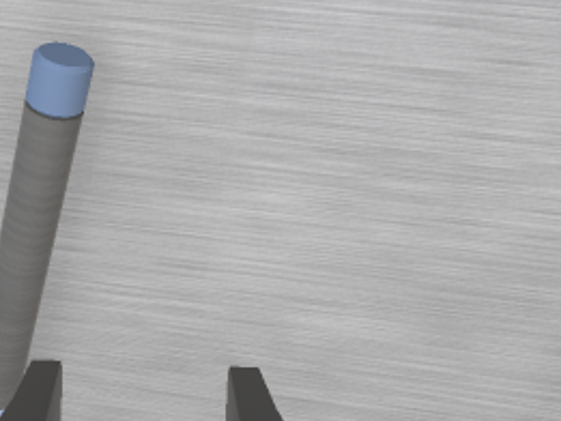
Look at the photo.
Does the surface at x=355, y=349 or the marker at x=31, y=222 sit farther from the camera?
the surface at x=355, y=349
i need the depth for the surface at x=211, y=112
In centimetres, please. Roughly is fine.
17 cm
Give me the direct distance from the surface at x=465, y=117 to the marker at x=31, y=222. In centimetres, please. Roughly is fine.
9 cm
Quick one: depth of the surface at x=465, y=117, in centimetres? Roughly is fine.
17 cm
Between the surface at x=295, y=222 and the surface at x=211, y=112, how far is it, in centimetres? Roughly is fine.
3 cm
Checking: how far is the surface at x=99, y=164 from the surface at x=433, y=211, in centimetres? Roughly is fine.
7 cm
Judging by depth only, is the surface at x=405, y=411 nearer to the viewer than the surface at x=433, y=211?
no
